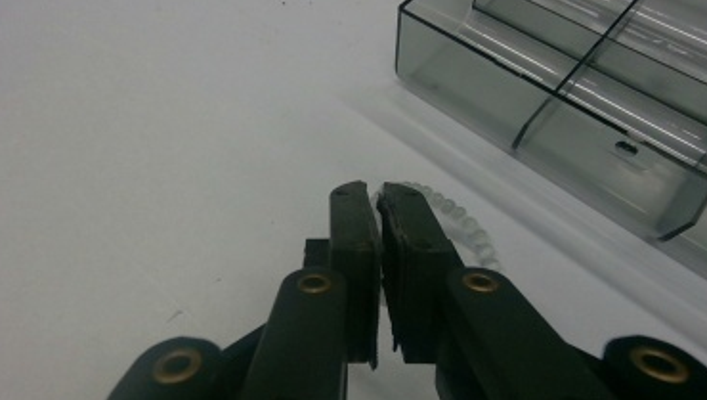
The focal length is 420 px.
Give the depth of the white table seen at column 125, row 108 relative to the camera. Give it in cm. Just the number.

19.1

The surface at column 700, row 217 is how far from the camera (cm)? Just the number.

13.3

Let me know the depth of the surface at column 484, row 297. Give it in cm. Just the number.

6.7

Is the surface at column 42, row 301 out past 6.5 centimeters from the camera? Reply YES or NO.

YES

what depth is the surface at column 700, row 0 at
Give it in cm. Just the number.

20.4

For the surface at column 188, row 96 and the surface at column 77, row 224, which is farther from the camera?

surface at column 188, row 96

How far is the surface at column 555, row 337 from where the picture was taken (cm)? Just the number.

5.9

